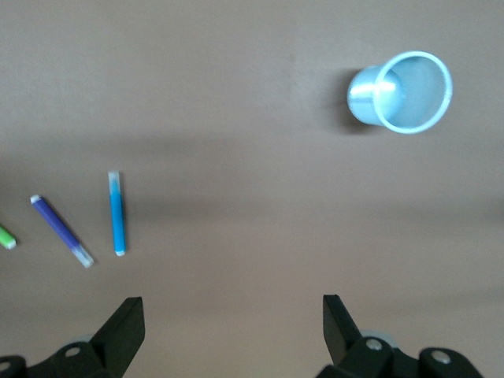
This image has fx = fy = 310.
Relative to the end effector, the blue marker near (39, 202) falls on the left.
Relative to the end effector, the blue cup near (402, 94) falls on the right.
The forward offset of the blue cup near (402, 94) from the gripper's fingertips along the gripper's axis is 28.8 centimeters.
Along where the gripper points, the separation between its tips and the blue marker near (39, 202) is 29.9 centimeters.
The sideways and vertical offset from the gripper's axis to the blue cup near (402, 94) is 22.6 centimeters right and 16.4 centimeters up.
